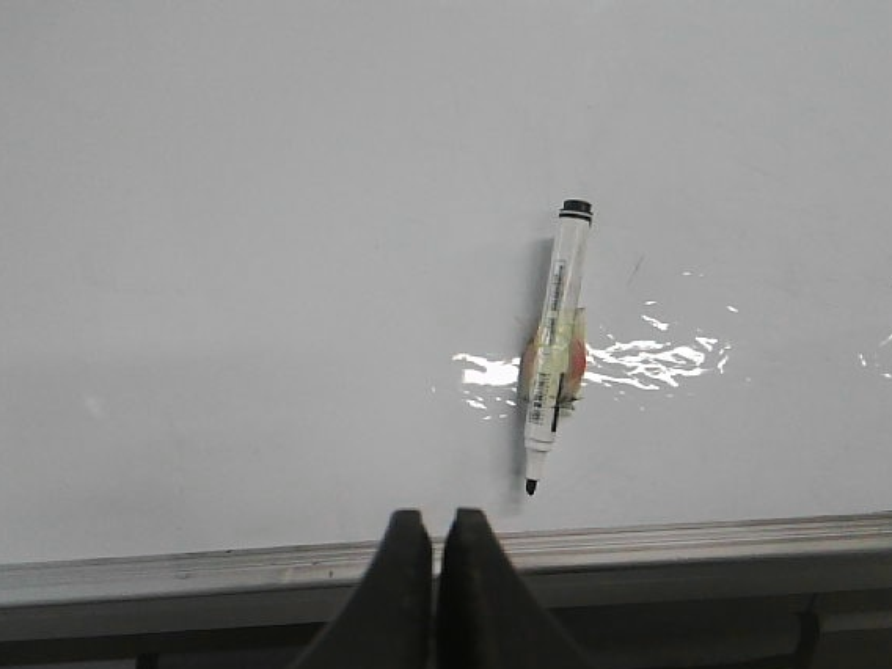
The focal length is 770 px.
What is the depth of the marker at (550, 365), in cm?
35.1
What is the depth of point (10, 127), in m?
0.37
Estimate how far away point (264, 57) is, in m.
0.37
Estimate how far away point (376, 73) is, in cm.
37.7
